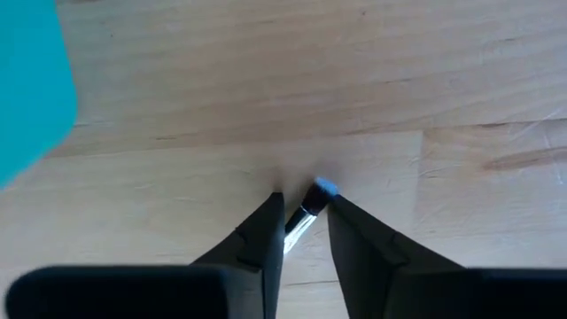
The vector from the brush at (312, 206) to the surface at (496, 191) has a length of 6.6 centimeters.
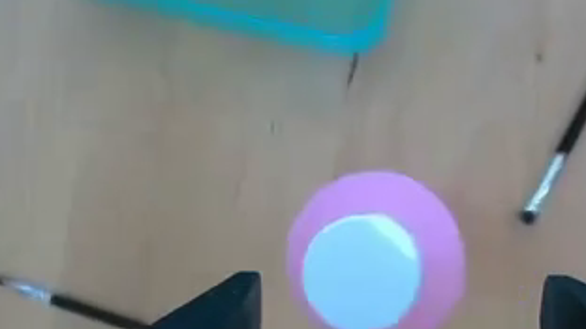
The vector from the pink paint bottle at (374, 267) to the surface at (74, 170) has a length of 24.4 centimeters.
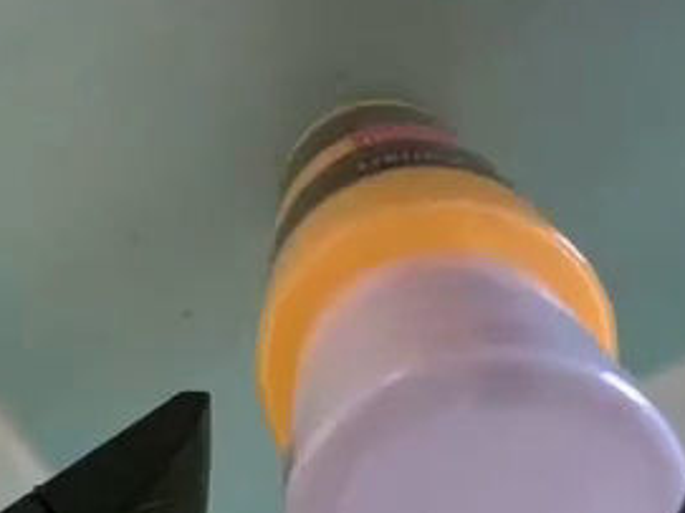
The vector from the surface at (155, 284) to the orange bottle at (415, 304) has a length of 9.7 centimeters.
